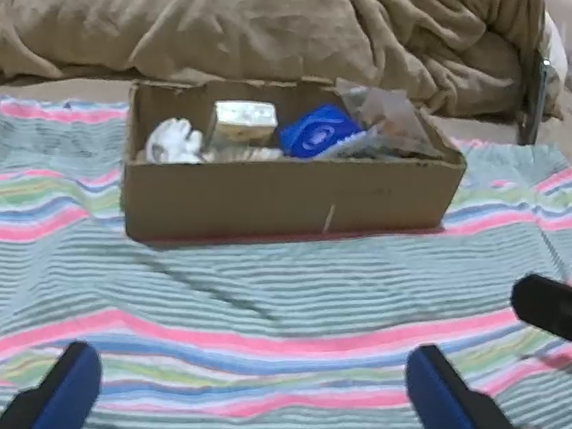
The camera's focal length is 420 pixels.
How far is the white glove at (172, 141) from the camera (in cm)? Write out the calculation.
True size ≈ 4.2 cm
Opposite edges: (147, 141), (202, 141)
Size in the image = 202 - 147 = 55 px
Distance = focal length * true size / size in the image = 420 * 4.2 / 55 = 32.1 cm
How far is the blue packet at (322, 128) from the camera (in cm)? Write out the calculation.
True size ≈ 6.0 cm
Opposite edges: (281, 149), (349, 115)
Size in the image = sqrt((349 - 281)^2 + (149 - 115)^2) = 76 px
Distance = focal length * true size / size in the image = 420 * 6.0 / 76 = 33.2 cm
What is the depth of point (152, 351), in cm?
20.9
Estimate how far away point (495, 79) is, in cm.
59.5
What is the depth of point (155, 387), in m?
0.176
